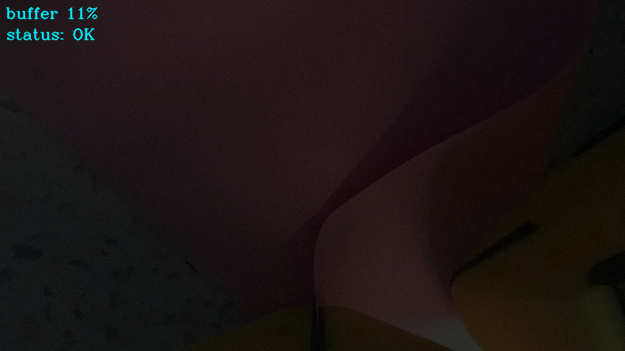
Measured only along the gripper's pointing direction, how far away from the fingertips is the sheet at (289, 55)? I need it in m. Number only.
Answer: 0.017
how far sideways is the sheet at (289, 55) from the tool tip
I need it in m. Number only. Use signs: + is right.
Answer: -0.006
